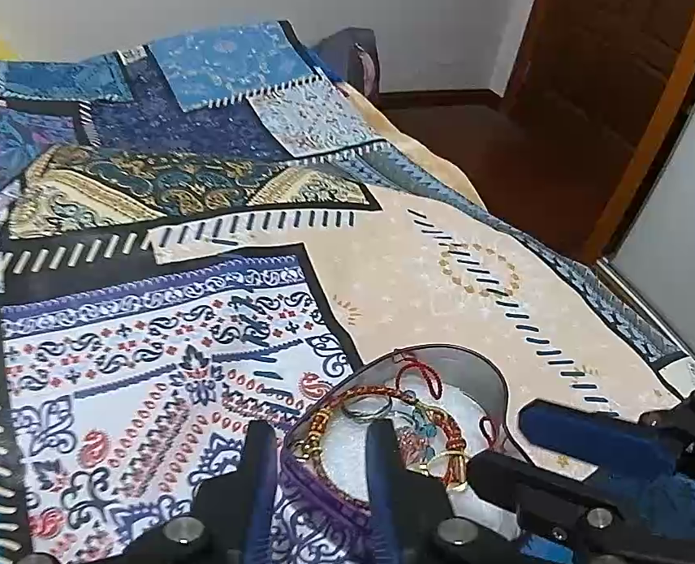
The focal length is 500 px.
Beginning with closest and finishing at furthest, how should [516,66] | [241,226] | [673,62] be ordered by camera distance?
[241,226] → [673,62] → [516,66]

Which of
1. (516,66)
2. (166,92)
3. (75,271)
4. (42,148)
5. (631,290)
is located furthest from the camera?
(516,66)

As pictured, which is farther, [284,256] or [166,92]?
[166,92]

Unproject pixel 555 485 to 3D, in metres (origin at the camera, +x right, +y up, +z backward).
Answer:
(0.061, -0.058, -0.126)

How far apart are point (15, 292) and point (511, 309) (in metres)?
0.274

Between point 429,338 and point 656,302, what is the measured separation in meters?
1.146

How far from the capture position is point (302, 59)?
65.9cm

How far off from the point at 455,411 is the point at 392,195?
0.197 meters

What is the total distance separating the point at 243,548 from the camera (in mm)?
74

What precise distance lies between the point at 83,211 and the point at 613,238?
125.0 centimetres

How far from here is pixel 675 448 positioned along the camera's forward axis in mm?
130

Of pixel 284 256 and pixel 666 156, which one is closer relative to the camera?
pixel 284 256

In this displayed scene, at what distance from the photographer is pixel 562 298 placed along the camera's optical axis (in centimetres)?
30.5

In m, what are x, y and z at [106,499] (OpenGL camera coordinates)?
(-0.095, -0.085, -0.168)

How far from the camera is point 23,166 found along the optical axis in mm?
310

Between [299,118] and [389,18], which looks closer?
[299,118]

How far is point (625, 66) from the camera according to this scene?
1510mm

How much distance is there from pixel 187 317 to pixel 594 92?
192.3 centimetres

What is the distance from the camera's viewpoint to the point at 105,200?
26.1cm

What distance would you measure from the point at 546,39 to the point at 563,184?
24.29 inches

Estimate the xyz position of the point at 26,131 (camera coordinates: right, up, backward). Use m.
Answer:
(-0.332, 0.163, -0.427)

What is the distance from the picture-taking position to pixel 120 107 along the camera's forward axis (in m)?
0.571

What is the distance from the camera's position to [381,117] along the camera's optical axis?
2.120ft
